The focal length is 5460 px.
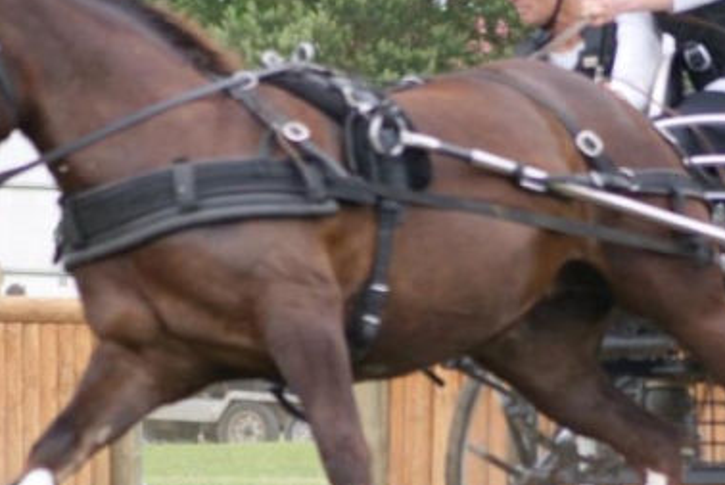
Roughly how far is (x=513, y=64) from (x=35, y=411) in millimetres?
10268

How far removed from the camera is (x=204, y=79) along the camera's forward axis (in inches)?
653

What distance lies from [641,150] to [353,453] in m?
2.52

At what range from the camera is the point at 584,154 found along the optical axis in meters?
17.9

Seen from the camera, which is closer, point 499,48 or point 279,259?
point 279,259

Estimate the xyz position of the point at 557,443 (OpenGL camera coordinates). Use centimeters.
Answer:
(72, -74, -2007)

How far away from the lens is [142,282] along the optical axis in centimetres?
1596

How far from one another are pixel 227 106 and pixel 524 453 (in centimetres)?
448

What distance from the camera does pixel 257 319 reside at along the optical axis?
15.9 metres

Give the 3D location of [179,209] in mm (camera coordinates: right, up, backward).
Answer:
(-528, 94, -15747)

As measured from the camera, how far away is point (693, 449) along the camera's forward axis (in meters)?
20.4

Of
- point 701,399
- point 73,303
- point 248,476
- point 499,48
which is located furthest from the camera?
point 499,48

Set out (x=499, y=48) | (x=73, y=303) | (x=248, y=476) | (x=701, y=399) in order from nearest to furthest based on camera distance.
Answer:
(x=701, y=399), (x=73, y=303), (x=248, y=476), (x=499, y=48)

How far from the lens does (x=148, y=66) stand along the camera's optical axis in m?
16.4

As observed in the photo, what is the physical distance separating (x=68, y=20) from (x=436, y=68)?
174 ft

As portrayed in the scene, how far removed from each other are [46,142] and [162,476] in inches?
993

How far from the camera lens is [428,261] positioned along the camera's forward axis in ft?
55.1

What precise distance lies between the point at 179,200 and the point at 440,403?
26.2 feet

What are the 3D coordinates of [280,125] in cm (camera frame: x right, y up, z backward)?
(-24, 35, -1631)

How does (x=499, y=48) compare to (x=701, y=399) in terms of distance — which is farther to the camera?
(x=499, y=48)

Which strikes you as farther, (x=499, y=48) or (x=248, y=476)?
(x=499, y=48)

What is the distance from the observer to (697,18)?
1961cm

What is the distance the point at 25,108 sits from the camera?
16259 mm
